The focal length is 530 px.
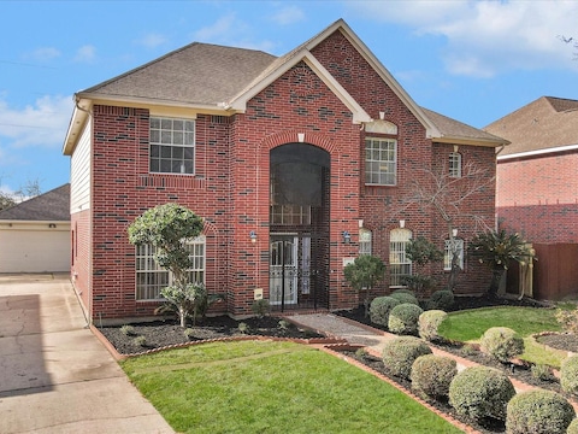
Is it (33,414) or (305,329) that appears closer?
(33,414)

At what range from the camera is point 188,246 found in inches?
549

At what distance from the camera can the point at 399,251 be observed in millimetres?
17134

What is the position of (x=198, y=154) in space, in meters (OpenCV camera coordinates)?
(-2.38, -1.63, 14.02)

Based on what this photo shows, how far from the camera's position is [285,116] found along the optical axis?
1441 cm

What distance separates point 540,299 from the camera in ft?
59.9

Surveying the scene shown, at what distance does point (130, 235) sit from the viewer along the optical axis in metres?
11.9

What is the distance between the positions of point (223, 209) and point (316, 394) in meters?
7.28

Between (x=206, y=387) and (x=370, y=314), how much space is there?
6363 mm

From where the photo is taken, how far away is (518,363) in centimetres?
955

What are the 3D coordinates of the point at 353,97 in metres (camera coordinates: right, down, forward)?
(2.01, -3.73, 16.52)

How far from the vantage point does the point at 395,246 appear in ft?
56.0

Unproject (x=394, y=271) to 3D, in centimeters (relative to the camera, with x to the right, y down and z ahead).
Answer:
(339, 176, 1704)

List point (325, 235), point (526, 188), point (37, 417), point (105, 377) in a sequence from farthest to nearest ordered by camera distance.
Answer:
1. point (526, 188)
2. point (325, 235)
3. point (105, 377)
4. point (37, 417)

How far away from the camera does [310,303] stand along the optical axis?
15764 millimetres

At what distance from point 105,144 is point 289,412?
8.52 m

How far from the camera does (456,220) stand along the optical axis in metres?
18.4

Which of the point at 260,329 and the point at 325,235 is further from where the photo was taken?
the point at 325,235

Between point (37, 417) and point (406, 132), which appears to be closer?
point (37, 417)

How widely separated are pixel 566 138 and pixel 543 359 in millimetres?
12991

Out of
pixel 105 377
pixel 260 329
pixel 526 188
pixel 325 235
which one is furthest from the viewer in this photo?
pixel 526 188

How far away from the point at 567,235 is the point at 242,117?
1367cm

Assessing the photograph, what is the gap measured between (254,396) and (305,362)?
5.69 ft
